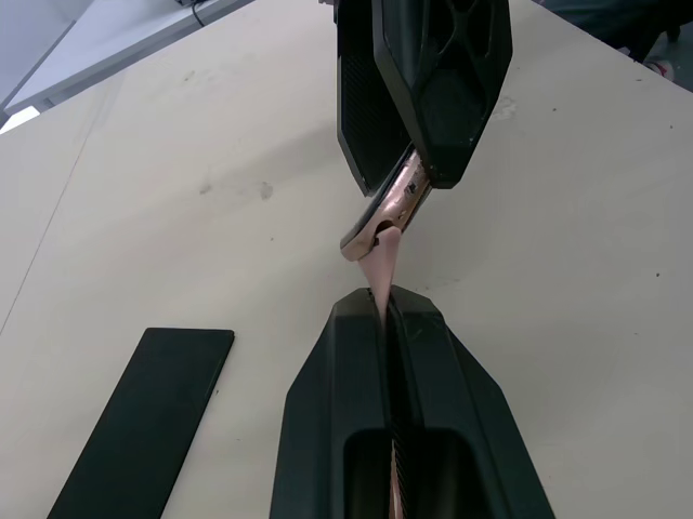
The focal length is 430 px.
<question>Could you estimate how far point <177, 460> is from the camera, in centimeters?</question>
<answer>16.2 cm</answer>
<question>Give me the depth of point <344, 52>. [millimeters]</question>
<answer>122 mm</answer>
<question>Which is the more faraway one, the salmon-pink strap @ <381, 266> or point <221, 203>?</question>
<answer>Point <221, 203></answer>
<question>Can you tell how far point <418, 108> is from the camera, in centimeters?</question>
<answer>7.9 cm</answer>
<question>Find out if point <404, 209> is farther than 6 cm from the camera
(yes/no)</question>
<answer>Yes</answer>
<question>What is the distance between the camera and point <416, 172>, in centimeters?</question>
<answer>8.8 cm</answer>
